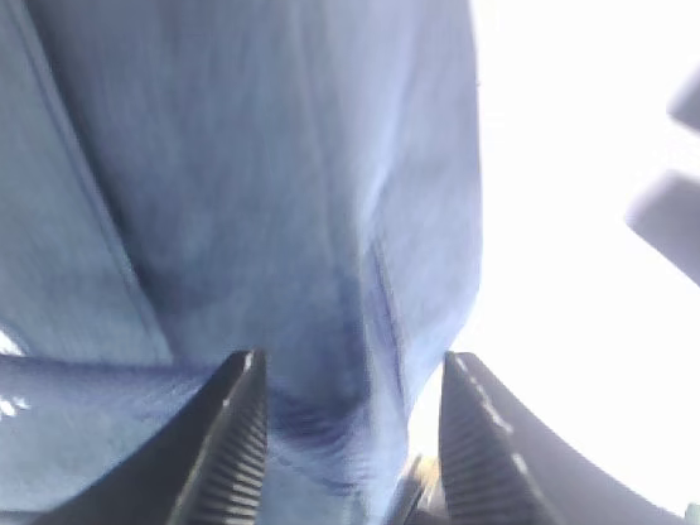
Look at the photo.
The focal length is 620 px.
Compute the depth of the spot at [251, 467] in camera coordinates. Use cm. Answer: Approximately 10.7 cm.
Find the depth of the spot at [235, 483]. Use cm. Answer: About 9.4 cm from the camera.
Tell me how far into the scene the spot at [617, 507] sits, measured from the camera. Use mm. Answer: The spot at [617, 507] sits about 71 mm away.
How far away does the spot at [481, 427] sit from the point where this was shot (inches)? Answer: Looks like 3.7 in.
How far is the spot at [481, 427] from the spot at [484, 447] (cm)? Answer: The distance is about 0.3 cm.
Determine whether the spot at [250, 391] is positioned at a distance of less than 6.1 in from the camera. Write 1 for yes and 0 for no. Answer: 1
